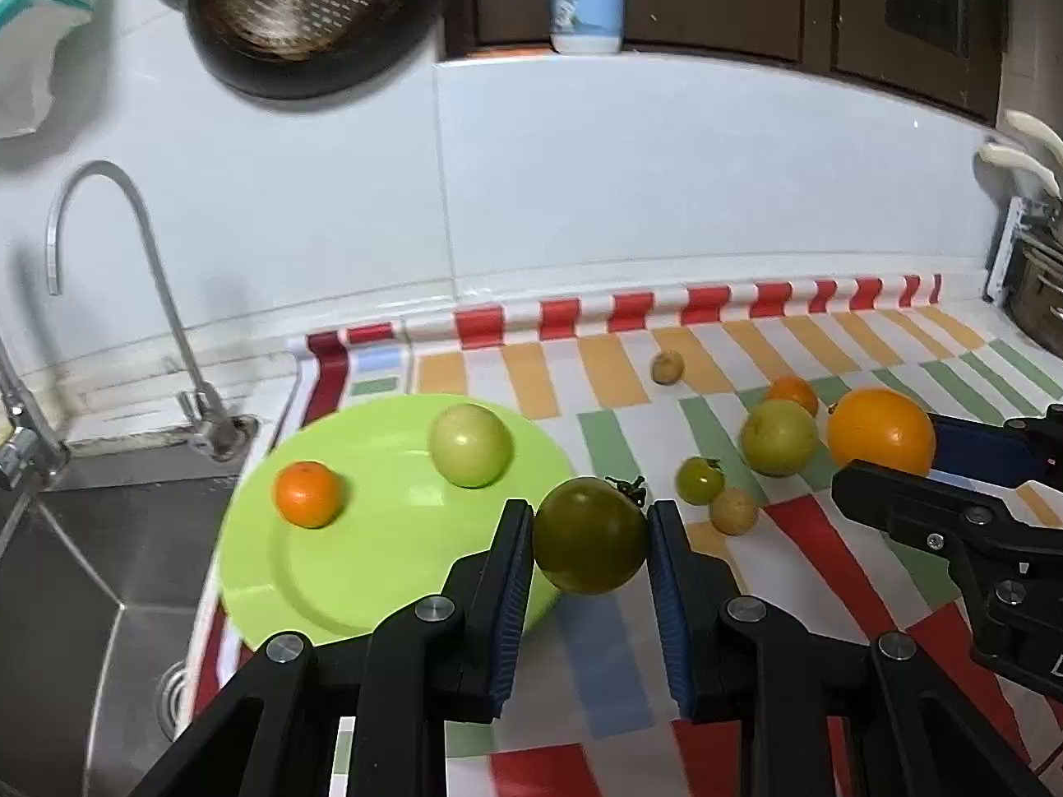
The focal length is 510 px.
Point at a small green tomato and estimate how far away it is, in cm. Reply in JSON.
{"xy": [700, 479], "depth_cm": 28.3}
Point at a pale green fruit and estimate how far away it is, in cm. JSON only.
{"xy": [470, 445], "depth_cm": 27.8}
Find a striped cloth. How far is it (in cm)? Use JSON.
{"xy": [596, 659], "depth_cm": 21.2}
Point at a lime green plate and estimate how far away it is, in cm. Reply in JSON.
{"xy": [366, 568], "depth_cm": 24.6}
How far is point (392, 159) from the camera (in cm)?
35.1
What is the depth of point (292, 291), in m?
0.39
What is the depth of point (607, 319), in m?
0.45
